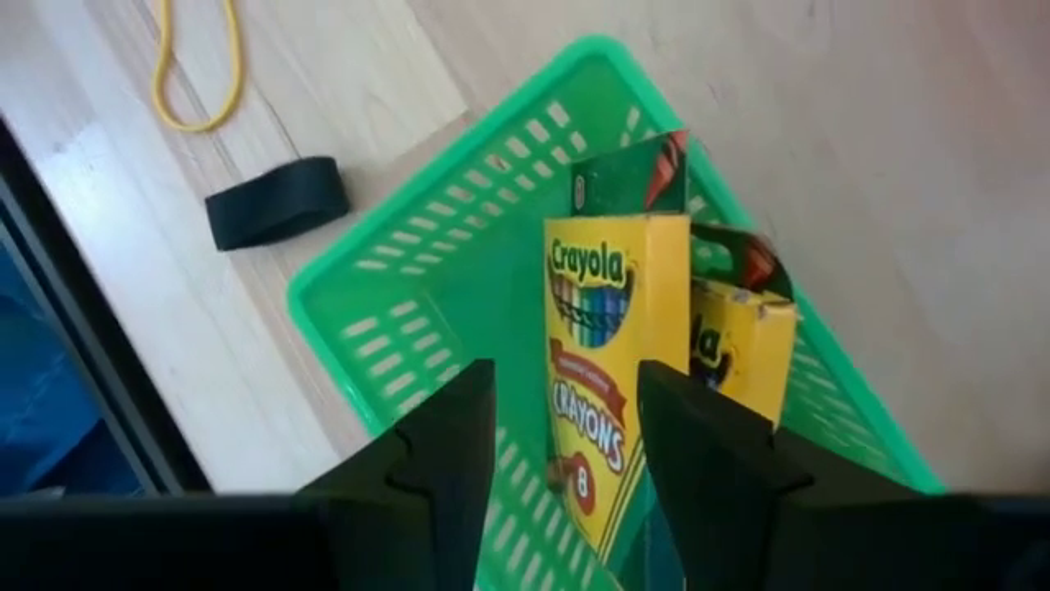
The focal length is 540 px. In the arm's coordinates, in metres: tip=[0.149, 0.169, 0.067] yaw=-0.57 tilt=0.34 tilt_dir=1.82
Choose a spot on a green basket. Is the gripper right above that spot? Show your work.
Green basket: pixel (417, 301)
Where the gripper would land: (593, 348)
Offset right in the picture ≈ -0.068 m
Offset up in the picture ≈ 0.005 m
Picture right, in the arm's axes = (cos(yaw), sin(yaw)) = (cos(-0.57), sin(-0.57)) = (0.842, -0.540)
Picture up, in the arm's axes = (-sin(yaw), cos(yaw)) = (0.540, 0.842)
Move = offset right × picture right + offset up × picture up = -0.068 × (0.842, -0.540) + 0.005 × (0.540, 0.842) = (-0.055, 0.041) m
New position = tip + move = (0.149, 0.169) + (-0.055, 0.041) = (0.094, 0.210) m
Distance to move = √((-0.055)² + 0.041²) = 0.069 m
Lined up (within 0.02 m)? 0.069 ≥ 0.02, so no
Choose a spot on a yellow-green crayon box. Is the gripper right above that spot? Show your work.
Yellow-green crayon box: pixel (617, 256)
Where the gripper would land: (593, 348)
Offset right in the picture ≈ 0.005 m
Offset up in the picture ≈ 0.025 m
Picture right, in the arm's axes = (cos(yaw), sin(yaw)) = (cos(-0.57), sin(-0.57)) = (0.842, -0.540)
Picture up, in the arm's axes = (-sin(yaw), cos(yaw)) = (0.540, 0.842)
Move = offset right × picture right + offset up × picture up = 0.005 × (0.842, -0.540) + 0.025 × (0.540, 0.842) = (0.018, 0.018) m
New position = tip + move = (0.149, 0.169) + (0.018, 0.018) = (0.167, 0.187) m
Distance to move = √(0.018² + 0.018²) = 0.025 m
Lined up (within 0.02 m)? 0.025 ≥ 0.02, so no
